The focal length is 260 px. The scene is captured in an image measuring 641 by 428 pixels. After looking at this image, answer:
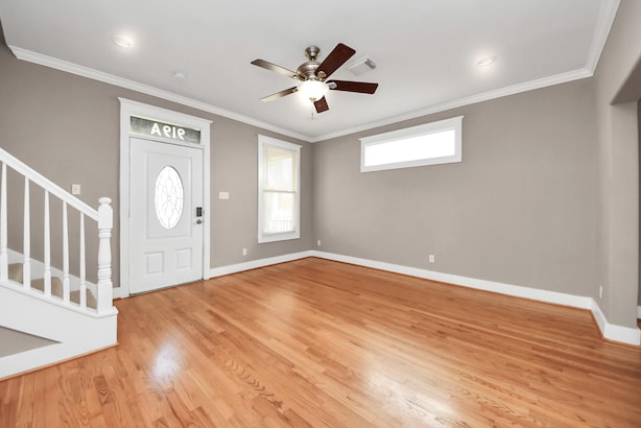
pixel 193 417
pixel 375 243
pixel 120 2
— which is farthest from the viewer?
pixel 375 243

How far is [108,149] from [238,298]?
249 centimetres

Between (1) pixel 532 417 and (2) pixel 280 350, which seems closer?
(1) pixel 532 417

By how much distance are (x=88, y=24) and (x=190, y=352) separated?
3001mm

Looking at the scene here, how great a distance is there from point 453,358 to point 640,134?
3159 millimetres

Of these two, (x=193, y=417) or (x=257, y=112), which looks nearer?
(x=193, y=417)

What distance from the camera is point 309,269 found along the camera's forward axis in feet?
15.8

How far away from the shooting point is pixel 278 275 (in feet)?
14.5

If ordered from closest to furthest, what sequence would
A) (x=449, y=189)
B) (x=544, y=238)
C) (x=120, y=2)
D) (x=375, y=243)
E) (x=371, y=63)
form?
(x=120, y=2) < (x=371, y=63) < (x=544, y=238) < (x=449, y=189) < (x=375, y=243)

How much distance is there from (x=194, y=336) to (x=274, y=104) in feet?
10.8

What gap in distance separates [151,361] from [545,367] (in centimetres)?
296

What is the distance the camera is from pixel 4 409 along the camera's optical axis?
4.81ft

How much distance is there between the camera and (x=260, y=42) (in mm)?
2475

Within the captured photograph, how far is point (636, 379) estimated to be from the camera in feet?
5.93

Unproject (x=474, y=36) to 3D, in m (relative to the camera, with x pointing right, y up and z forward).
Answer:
(1.44, 1.66, 2.39)

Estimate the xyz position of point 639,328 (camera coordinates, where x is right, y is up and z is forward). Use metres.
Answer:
(3.01, -1.08, 2.47)

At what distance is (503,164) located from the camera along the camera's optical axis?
353 cm

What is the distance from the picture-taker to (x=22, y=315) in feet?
5.87

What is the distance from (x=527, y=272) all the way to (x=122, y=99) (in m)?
5.68

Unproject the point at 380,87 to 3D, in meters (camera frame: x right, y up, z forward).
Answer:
(0.79, 1.68, 3.38)

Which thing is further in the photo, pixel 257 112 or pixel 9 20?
pixel 257 112

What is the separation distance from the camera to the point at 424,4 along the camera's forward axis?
203cm

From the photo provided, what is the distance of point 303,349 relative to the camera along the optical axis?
2.15 metres
